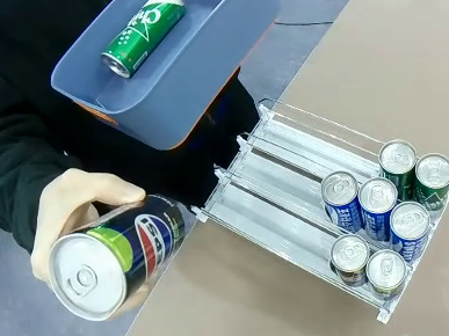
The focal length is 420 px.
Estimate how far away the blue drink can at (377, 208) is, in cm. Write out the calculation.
Real size ~ 3.9 cm
Endpoints: (361, 206), (391, 211)
Size in pixels = sqrt((391 - 361)**2 + (211 - 206)**2) = 30 px
Distance from the camera = focal length * real size / size in pixels = 420 * 3.9 / 30 = 54.6 cm
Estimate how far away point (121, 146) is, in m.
0.700
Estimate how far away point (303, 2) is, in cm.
208.9
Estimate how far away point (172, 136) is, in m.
0.470
